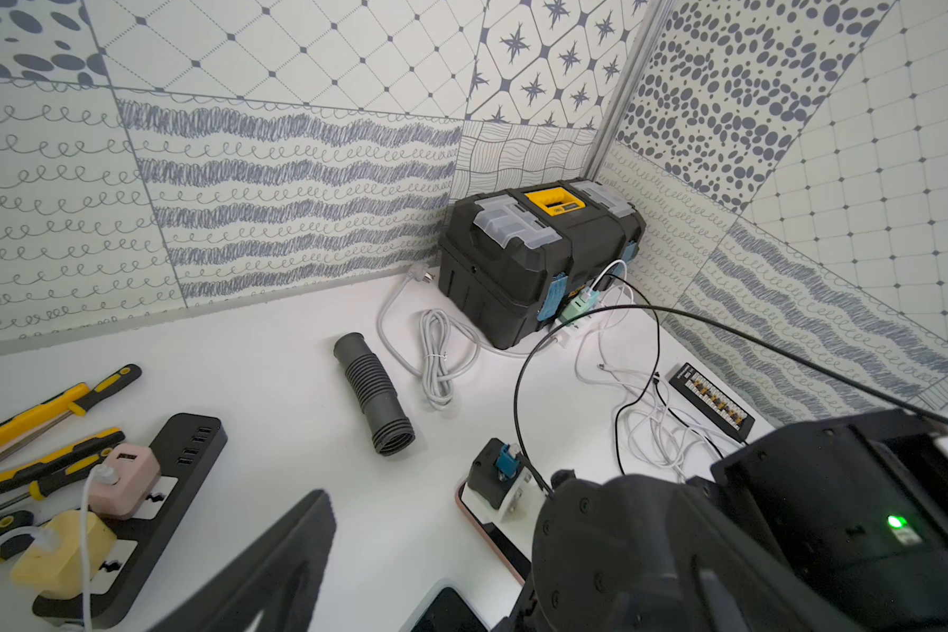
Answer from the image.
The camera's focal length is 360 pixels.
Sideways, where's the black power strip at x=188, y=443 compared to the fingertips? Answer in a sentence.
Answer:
Measured sideways from the fingers, the position of the black power strip at x=188, y=443 is 31.3 centimetres left.
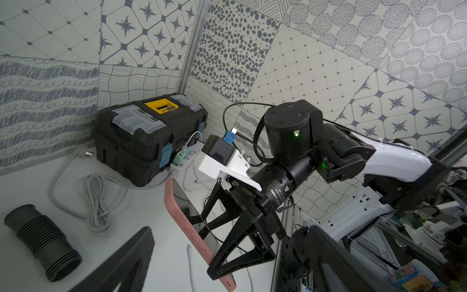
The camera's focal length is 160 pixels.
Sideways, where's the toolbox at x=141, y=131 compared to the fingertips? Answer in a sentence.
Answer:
Measured sideways from the fingers, the position of the toolbox at x=141, y=131 is 24.6 centimetres left.
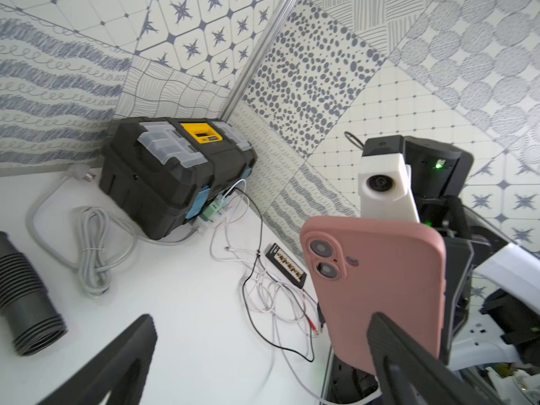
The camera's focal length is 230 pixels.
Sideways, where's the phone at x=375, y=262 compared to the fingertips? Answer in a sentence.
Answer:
Measured sideways from the fingers, the position of the phone at x=375, y=262 is 6.3 centimetres right.
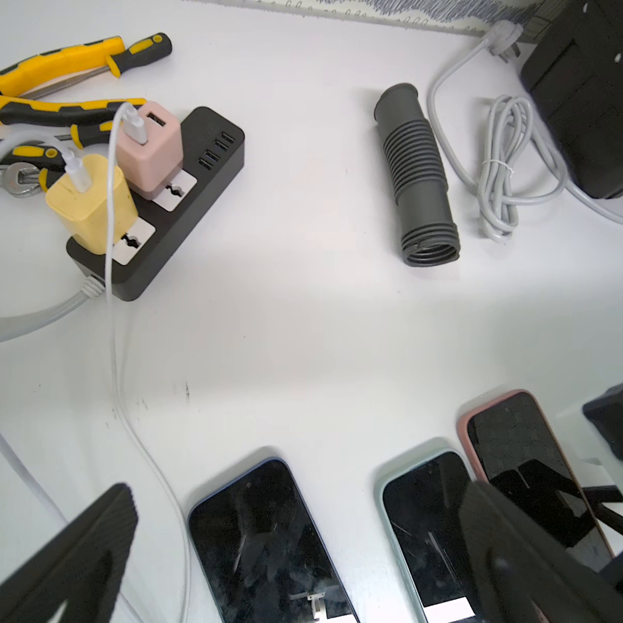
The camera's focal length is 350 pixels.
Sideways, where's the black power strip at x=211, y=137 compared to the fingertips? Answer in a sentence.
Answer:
Measured sideways from the fingers, the position of the black power strip at x=211, y=137 is 7.2 centimetres left.
